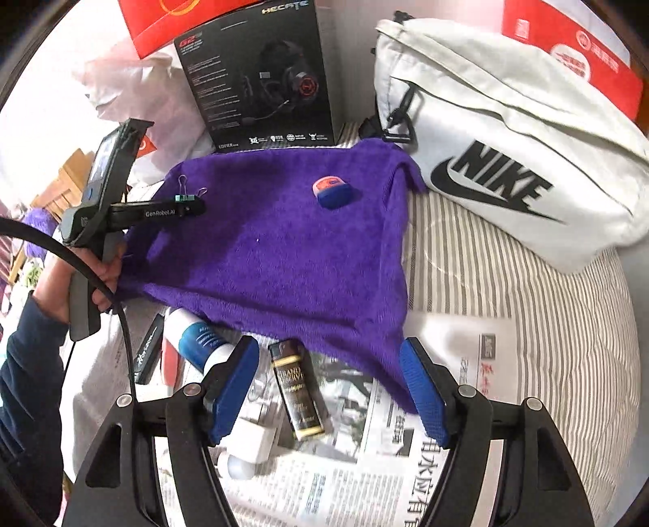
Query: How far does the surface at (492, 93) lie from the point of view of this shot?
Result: 5.8 in
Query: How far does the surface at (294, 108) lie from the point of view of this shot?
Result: 11.2 in
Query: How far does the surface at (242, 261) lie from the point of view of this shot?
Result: 9.3 in
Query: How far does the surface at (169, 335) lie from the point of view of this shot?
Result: 6.9 in
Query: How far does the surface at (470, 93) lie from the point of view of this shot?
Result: 6.1 in
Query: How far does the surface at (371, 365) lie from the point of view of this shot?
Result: 6.2 in
